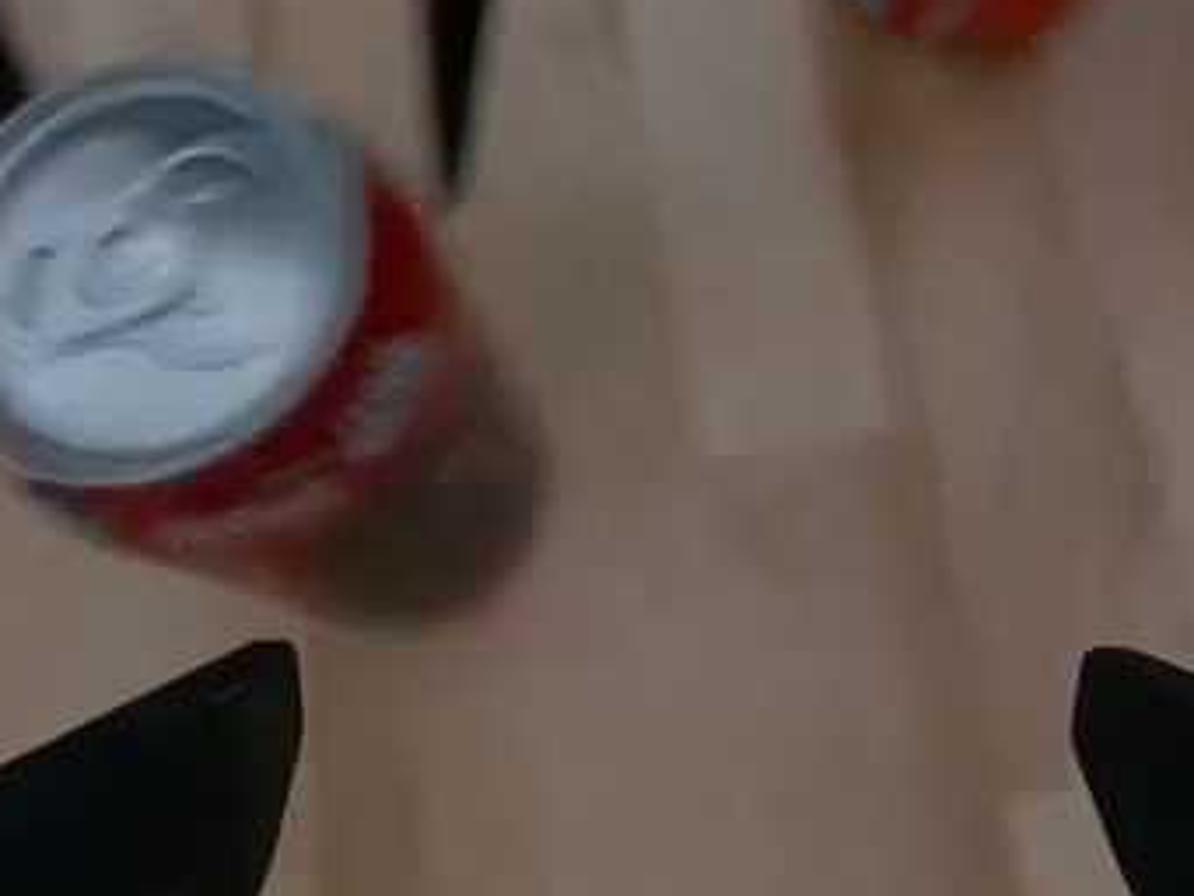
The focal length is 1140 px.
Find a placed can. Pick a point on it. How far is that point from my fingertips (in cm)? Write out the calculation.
Where the fingertips would meet: pixel (701, 705), depth ≈ 11.0 cm
Placed can: pixel (211, 355), depth ≈ 12.6 cm
Ahead = object depth - fingertip depth = 12.6 - 11.0 = 1.6 cm
Right of the fingertips ≈ -5.3 cm
Down from the fingertips ≈ -3.6 cm
Total distance = √(ahead² + right² + down²) = √(1.6² + (-5.3)² + (-3.6)²) = 6.6 cm
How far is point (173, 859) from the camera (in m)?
0.08
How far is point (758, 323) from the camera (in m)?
0.25
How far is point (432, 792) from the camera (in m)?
0.24
